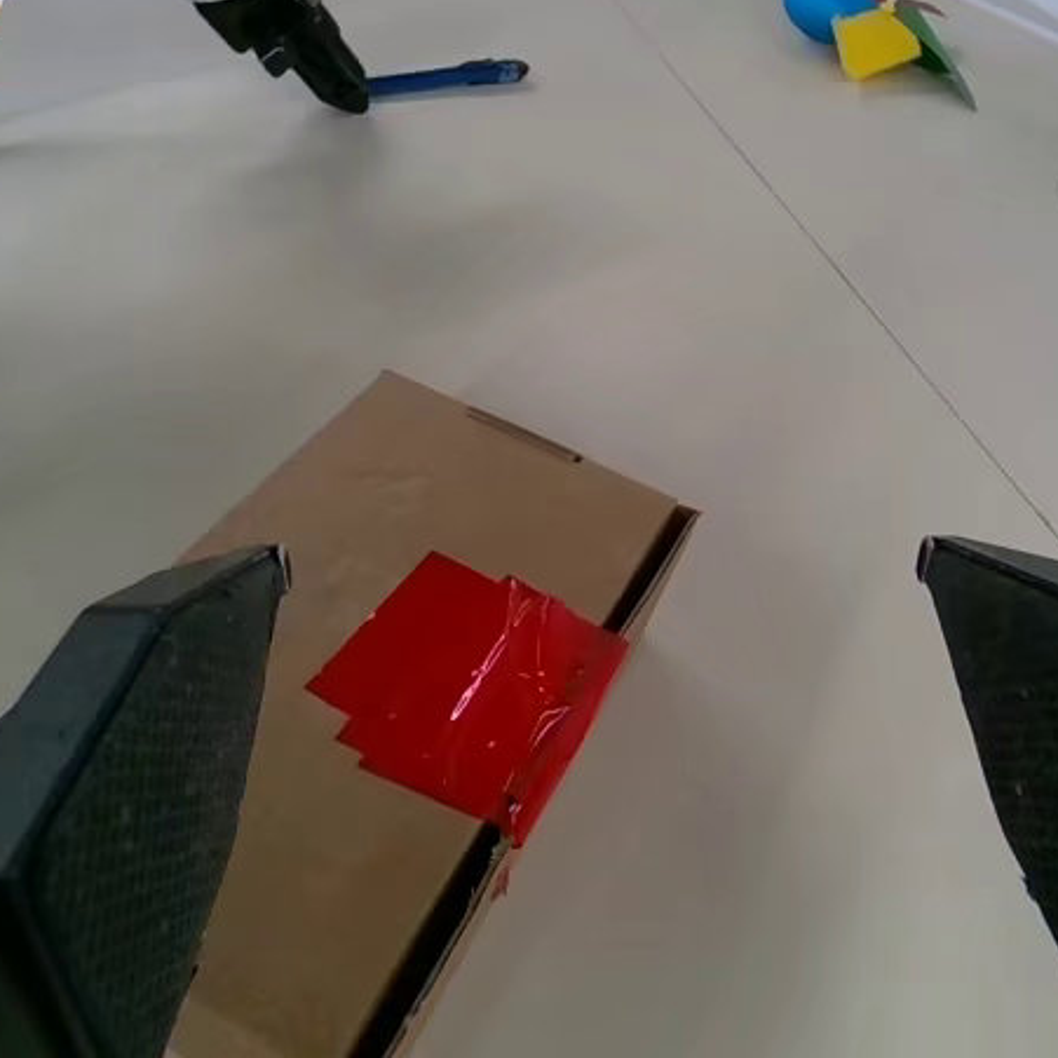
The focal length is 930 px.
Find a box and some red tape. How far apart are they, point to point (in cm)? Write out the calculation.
Box: pixel (357, 883), depth ≈ 15.4 cm
Red tape: pixel (472, 683), depth ≈ 18.4 cm
Offset in the image plane ≈ 3.1 cm
Depth offset = 18.4 - 15.4 = 3.0 cm
Total distance = √(offset in the image plane² + depth offset²) = √(3.1² + 3.0²) = 4.3 cm
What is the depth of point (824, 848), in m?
0.230
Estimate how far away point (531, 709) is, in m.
0.182
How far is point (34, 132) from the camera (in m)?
0.436
